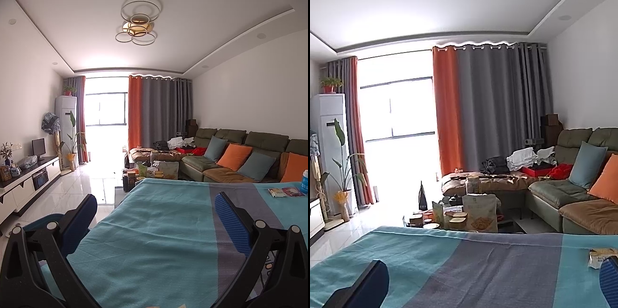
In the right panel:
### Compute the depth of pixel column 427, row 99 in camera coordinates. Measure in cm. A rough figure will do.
387 cm.

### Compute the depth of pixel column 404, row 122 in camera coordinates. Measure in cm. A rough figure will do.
388 cm.

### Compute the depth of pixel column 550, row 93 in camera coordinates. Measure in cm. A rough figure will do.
378 cm.

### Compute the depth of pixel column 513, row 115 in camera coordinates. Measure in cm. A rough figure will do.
379 cm.

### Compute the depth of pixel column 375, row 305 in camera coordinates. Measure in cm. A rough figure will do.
9 cm.

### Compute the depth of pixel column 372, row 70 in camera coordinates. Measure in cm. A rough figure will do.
379 cm.

